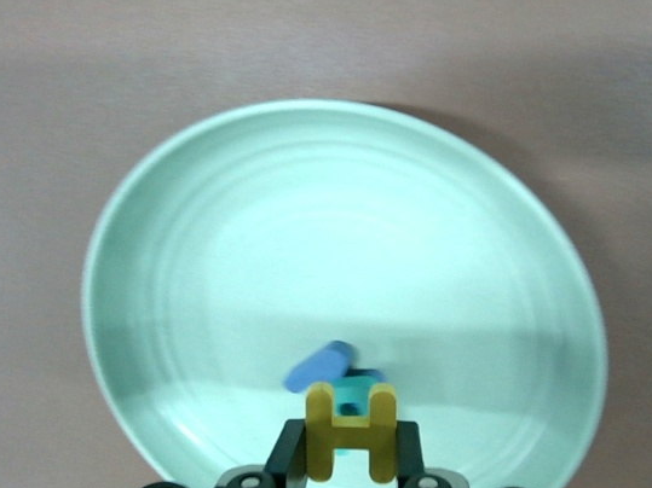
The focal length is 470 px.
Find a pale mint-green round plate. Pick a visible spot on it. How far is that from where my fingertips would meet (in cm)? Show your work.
Where the fingertips would meet: at (350, 461), depth ≈ 16.4 cm
Pale mint-green round plate: at (294, 225), depth ≈ 18.1 cm
Ahead = object depth − fingertip depth = 18.1 − 16.4 = 1.7 cm
Right of the fingertips ≈ -2.3 cm
Down from the fingertips ≈ -8.5 cm
Distance = √(ahead² + right² + down²) = √(1.7² + (-2.3)² + (-8.5)²) = 9.0 cm
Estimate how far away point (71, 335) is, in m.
0.225
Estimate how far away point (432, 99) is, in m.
0.160
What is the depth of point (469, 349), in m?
0.188
